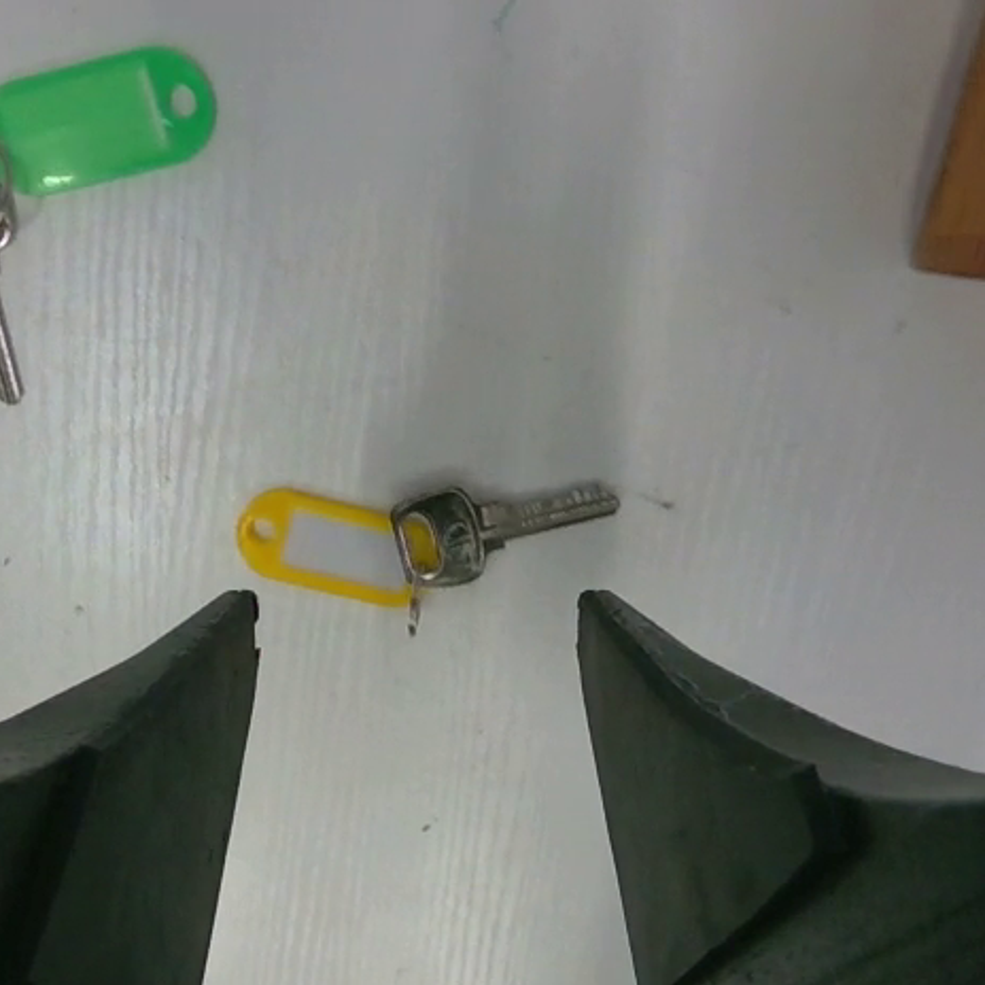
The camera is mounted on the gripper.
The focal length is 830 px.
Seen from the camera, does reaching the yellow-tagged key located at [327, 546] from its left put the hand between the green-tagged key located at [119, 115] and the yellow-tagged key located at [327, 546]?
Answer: Yes
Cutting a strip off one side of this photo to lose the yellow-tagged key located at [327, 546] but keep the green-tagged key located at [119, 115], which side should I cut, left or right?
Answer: Right
